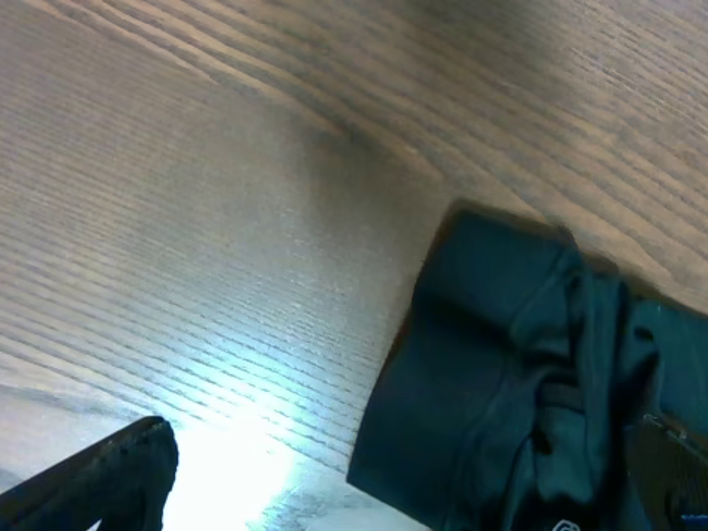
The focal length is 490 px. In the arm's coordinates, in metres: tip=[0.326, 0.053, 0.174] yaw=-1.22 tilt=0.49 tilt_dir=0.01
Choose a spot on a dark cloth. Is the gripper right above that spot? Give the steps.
Dark cloth: at (539, 353)
Where the gripper would land: (345, 329)
Offset right in the picture ~ 0.112 m
Offset up in the picture ~ -0.013 m
Picture right, in the arm's axes = (cos(yaw), sin(yaw)) = (cos(-1.22), sin(-1.22)) = (0.344, -0.939)
Picture up, in the arm's axes = (-sin(yaw), cos(yaw)) = (0.939, 0.344)
Move = offset right * picture right + offset up * picture up = 0.112 * (0.344, -0.939) + (-0.013) * (0.939, 0.344) = (0.026, -0.110) m
Goal = tip + move = (0.326, 0.053) + (0.026, -0.110) = (0.352, -0.057) m
Length of the move = sqrt(0.026**2 + (-0.110)**2) = 0.113 m
Lined up (within 0.02 m)? 0.113 >= 0.02, so no
